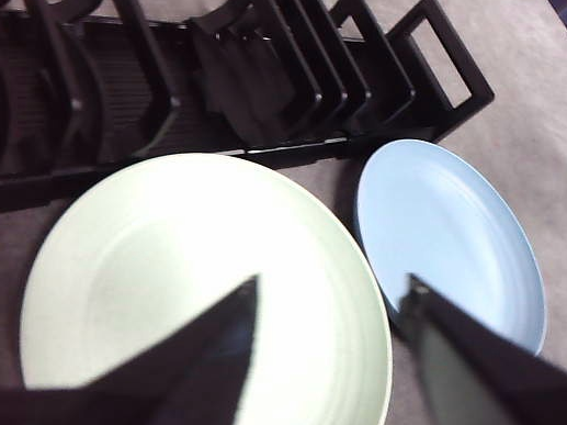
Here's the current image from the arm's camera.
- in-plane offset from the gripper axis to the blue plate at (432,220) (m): right: 0.086, then down: 0.105
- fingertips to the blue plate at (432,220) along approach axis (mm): 292
